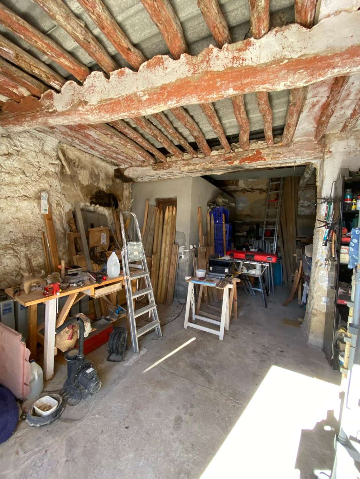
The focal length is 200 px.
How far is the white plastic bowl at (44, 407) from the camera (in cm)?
174.4
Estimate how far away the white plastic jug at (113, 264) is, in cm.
283.2
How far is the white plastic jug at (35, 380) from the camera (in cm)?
189.0
